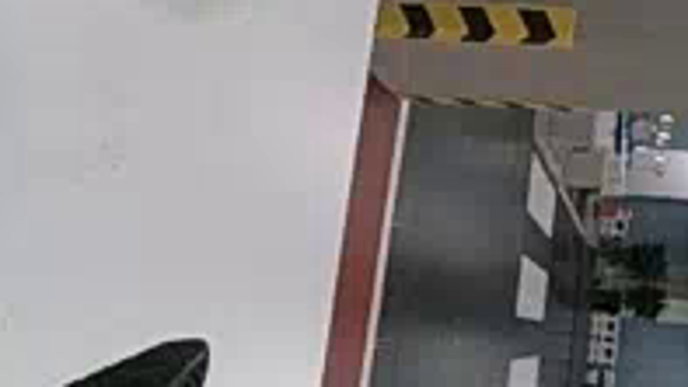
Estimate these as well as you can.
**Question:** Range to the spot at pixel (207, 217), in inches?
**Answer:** Roughly 18 inches from the viewpoint.

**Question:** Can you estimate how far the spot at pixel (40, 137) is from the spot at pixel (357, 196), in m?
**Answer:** Looks like 2.55 meters.

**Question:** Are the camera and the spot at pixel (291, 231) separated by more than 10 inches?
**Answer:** Yes

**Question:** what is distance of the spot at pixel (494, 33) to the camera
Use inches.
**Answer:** 91 inches from the camera.

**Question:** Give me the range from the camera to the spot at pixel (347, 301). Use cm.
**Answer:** Roughly 288 centimeters from the viewpoint.

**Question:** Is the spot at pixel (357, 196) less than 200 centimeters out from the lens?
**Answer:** No

